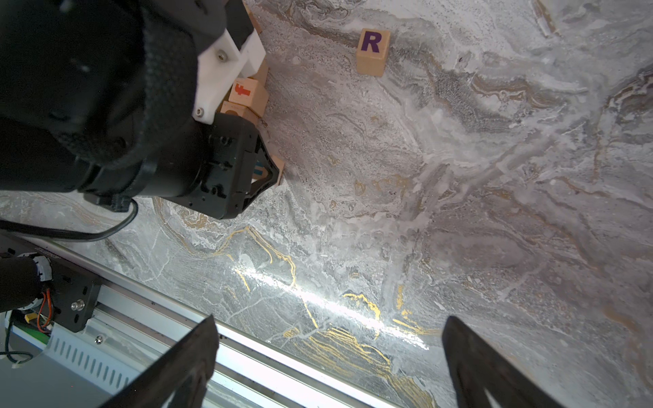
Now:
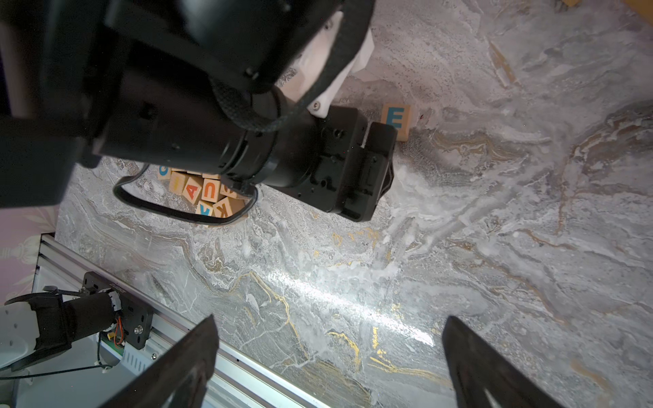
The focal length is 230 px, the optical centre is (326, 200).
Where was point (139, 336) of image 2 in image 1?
[78, 313]
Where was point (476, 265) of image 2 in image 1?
[513, 214]
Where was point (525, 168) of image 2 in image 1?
[563, 116]
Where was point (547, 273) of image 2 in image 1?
[582, 221]
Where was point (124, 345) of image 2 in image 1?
[52, 328]
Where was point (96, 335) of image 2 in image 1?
[6, 316]
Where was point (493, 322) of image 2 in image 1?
[529, 272]
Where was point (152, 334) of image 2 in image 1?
[97, 311]
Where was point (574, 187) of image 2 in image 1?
[609, 136]
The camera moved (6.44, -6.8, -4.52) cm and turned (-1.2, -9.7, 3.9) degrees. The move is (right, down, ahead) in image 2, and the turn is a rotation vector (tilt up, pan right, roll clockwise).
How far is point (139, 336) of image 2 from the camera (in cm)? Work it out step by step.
Match in image 1: (78, 313)
Lens distortion: small, but non-square pixels can throw off triangulation
Depth ≈ 39.7 cm
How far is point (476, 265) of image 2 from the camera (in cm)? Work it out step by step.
Match in image 1: (513, 214)
Lens distortion: small
Without the rotation = (513, 214) rotated by (1.2, 9.7, -3.9) degrees = (589, 195)
Parallax in x = 589 - 476 = 113 px
Pixels from centre = 589 - 326 = 263 px
Depth = (focal length · move right - pixels from centre · move ahead) / parallax = (230 · 6.44 - 263 · (-4.52)) / 113 = (1481.2 - (-1188.76)) / 113 = 2669.96 / 113 = 23.6 cm
